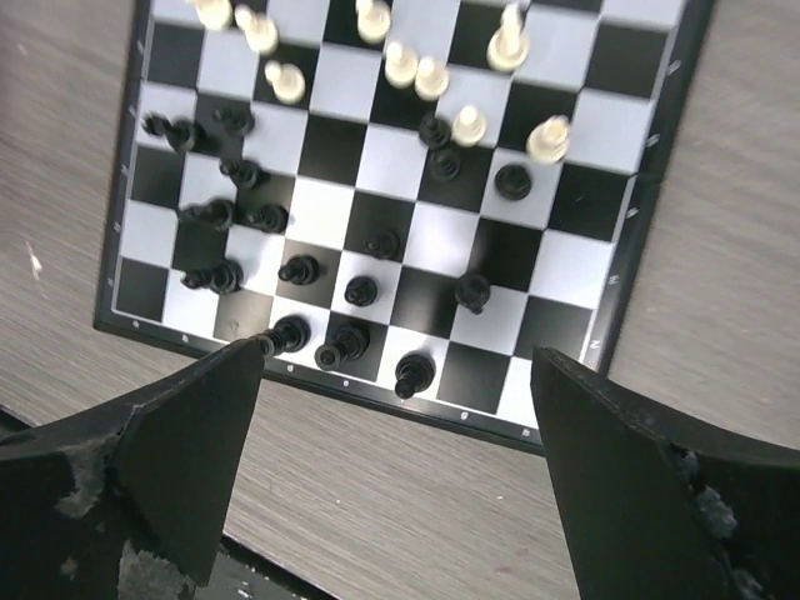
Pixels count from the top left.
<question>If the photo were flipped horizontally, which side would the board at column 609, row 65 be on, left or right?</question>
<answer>Left.</answer>
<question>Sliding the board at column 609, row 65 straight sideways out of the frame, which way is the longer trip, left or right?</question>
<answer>Left.</answer>
